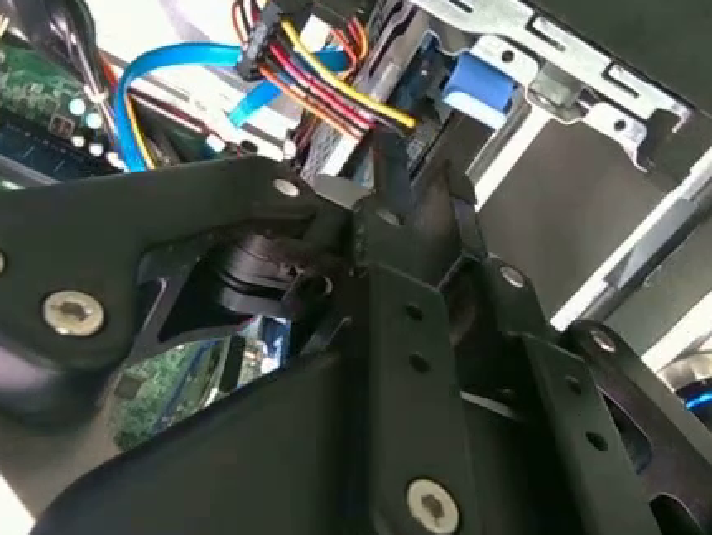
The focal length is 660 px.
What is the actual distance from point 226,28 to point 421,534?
297 mm

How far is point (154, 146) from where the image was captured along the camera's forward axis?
0.280 m

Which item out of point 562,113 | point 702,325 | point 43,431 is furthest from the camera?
point 702,325

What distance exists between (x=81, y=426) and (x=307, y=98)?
12.0 centimetres

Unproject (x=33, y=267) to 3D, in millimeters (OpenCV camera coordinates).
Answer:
(-35, 0, 71)

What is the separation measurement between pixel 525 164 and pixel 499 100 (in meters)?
0.156

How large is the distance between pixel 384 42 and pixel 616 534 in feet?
0.559

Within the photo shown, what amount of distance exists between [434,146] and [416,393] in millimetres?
113

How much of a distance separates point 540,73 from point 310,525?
13.7 cm

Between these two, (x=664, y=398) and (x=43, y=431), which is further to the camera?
(x=664, y=398)

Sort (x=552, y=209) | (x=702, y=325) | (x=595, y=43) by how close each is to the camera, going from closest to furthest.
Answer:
(x=595, y=43) → (x=552, y=209) → (x=702, y=325)

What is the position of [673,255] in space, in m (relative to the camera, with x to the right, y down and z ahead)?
(0.084, -0.003, 0.172)

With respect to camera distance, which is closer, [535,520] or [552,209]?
[535,520]

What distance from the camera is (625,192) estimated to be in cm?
21.0

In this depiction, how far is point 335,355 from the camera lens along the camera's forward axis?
0.088 m

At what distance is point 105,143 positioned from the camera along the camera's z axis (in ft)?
1.064

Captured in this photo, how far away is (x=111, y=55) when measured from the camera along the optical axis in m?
0.324

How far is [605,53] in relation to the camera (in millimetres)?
146

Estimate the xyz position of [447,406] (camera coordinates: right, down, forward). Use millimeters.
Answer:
(11, 16, 77)

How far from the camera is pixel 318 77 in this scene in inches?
6.63

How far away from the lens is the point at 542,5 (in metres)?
0.137

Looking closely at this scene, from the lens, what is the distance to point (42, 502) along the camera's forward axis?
62 mm
